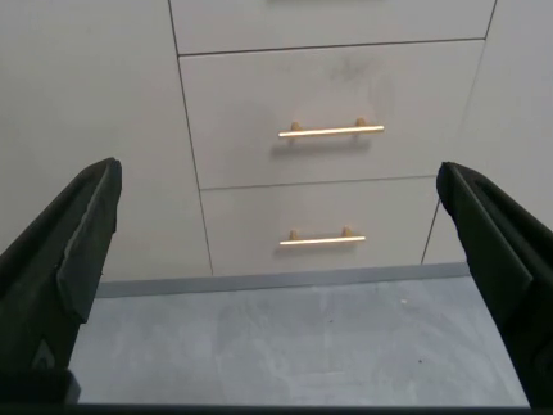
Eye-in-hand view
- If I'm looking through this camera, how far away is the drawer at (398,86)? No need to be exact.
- Roughly 62 cm
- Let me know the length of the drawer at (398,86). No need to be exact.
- Roughly 42 cm
